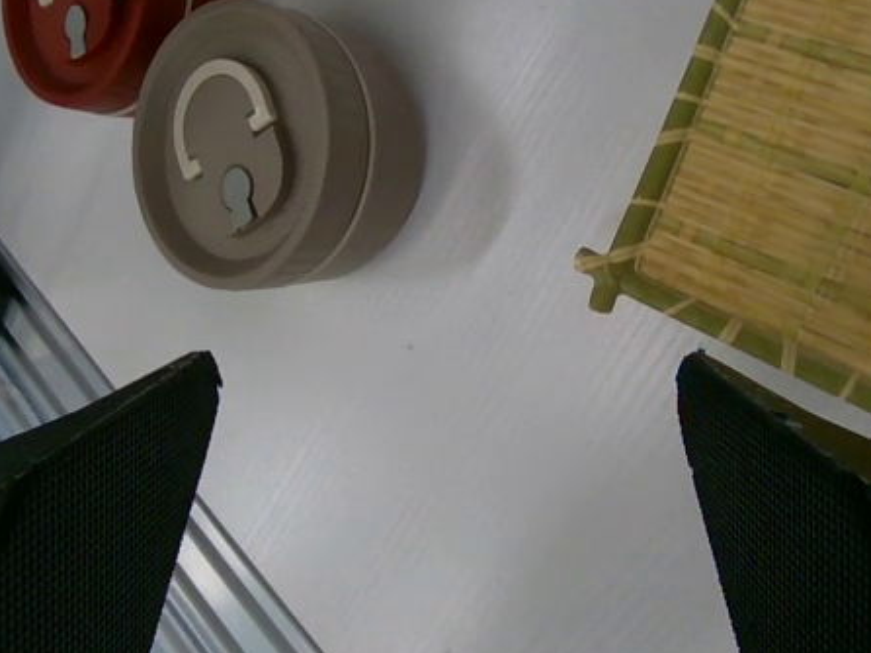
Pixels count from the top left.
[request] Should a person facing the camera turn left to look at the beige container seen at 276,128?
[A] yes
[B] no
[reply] [B] no
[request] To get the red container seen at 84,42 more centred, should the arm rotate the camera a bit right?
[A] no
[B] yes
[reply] [A] no
